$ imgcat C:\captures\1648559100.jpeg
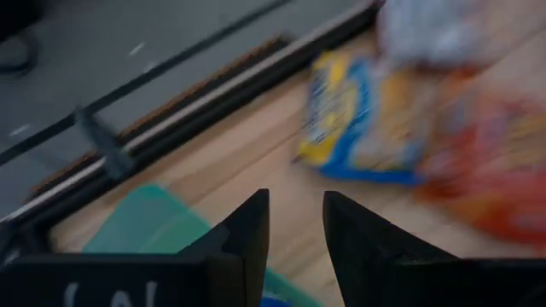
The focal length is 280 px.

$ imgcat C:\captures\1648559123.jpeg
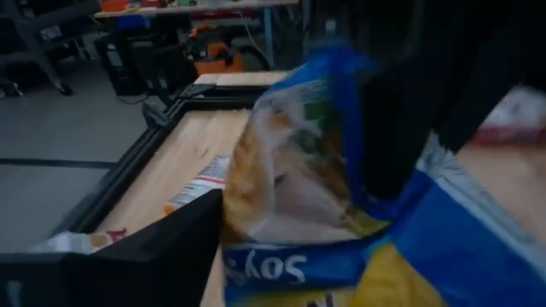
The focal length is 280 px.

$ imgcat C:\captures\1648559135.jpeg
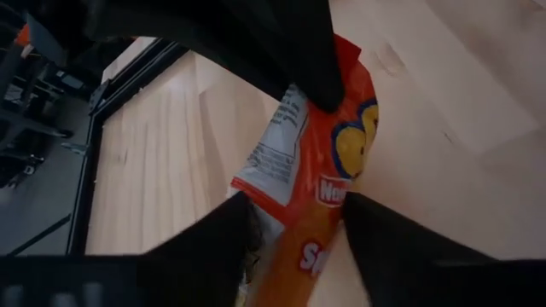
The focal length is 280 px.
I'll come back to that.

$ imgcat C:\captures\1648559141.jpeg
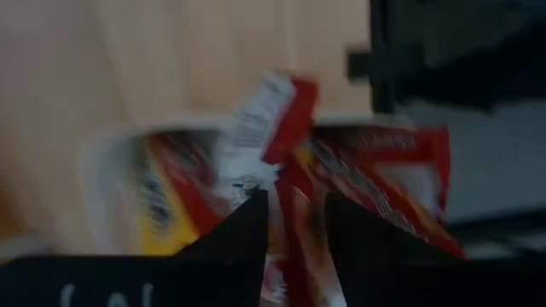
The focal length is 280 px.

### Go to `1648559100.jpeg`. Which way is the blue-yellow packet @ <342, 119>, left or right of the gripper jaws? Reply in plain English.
Compared with the jaws, the blue-yellow packet @ <342, 119> is off to the right.

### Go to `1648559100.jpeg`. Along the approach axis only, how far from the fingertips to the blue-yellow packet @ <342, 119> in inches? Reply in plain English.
The blue-yellow packet @ <342, 119> lies ahead of the gripper tips, along the gripper axis, by 6.8 inches.

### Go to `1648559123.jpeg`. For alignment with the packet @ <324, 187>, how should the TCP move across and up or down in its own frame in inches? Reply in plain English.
To point right at the packet @ <324, 187>, I need to shift 0.2 inches right and 0.7 inches up.

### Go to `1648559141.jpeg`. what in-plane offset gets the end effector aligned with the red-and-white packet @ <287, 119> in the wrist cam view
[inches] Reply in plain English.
In the wrist camera view, aligning the jaws with the red-and-white packet @ <287, 119> takes a move of 0.2 inches left and 0.9 inches up.

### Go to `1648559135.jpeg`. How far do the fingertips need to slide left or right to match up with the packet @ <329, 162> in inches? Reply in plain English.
Measured left/right from the fingertips, the packet @ <329, 162> sits 0.3 inches right.

